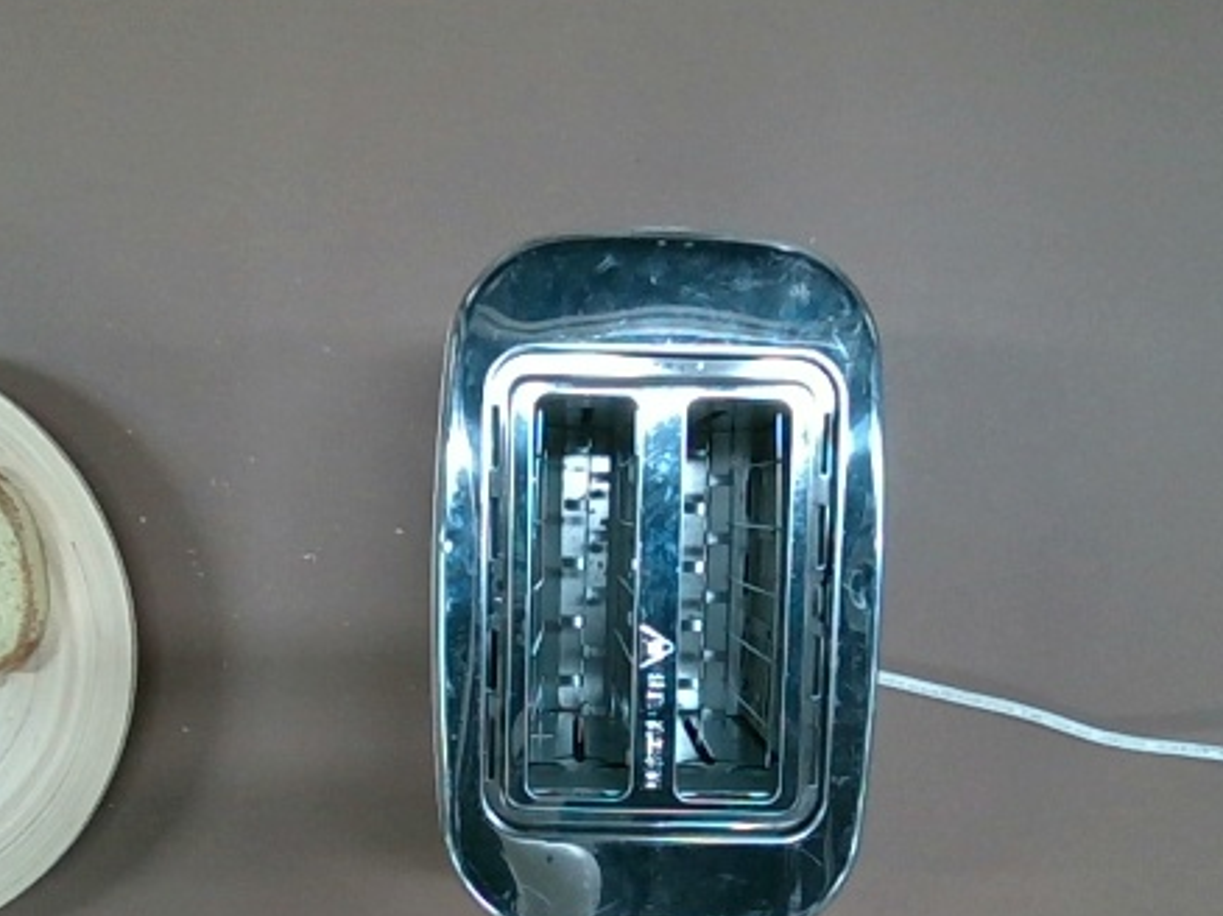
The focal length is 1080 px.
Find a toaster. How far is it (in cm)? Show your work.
Position in the image: (663, 431)
Edge pixels: (434, 601), (878, 601)
Span in the image = 878 − 434 = 444 px
True span ≈ 15.6 cm
Depth = focal length × true span / span in the image = 1080 × 15.6 / 444 = 37.9 cm
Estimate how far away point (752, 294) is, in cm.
36.3
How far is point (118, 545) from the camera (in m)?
0.55
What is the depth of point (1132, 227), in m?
0.54
